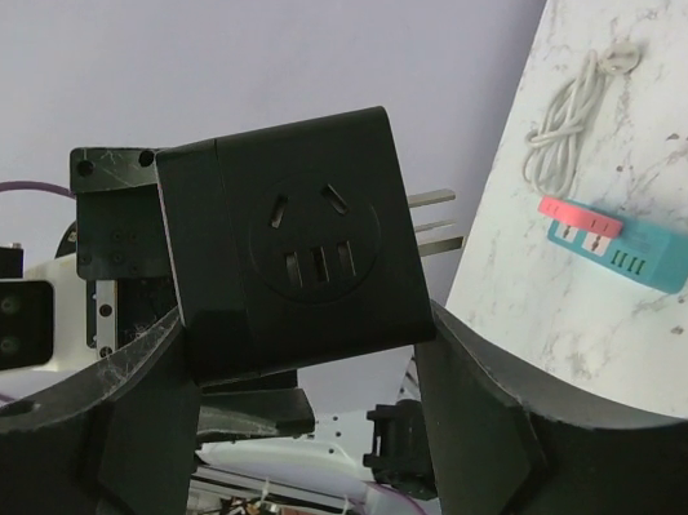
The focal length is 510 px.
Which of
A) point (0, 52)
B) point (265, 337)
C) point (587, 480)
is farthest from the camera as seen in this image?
point (0, 52)

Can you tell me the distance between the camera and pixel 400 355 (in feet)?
2.94

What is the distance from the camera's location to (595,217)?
1.451 feet

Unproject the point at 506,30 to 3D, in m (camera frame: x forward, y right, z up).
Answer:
(0.841, 0.273, 0.382)

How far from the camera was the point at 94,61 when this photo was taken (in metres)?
0.73

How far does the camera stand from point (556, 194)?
1.984 ft

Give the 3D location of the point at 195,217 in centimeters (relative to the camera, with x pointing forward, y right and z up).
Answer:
(11.9, -3.6, 1.0)

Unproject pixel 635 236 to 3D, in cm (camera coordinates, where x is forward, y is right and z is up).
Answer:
(44.1, 25.0, 1.8)

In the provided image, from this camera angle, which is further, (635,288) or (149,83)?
(149,83)

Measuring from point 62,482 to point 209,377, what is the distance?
0.182ft

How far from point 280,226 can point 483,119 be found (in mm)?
810

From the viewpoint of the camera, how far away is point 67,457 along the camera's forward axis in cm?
6.3

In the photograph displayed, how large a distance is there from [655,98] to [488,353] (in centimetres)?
52.8

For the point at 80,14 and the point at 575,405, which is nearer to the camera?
the point at 575,405

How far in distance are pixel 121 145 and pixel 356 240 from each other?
0.74 metres

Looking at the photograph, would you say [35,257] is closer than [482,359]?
No

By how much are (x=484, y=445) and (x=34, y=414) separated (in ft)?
0.23

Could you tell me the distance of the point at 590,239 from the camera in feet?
1.62

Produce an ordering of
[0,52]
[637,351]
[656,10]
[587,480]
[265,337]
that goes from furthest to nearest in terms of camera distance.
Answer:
1. [0,52]
2. [656,10]
3. [637,351]
4. [265,337]
5. [587,480]

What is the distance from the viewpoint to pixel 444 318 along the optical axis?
12.4cm

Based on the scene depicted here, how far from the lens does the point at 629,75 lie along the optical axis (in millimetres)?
556

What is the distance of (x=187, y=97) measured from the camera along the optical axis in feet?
2.50
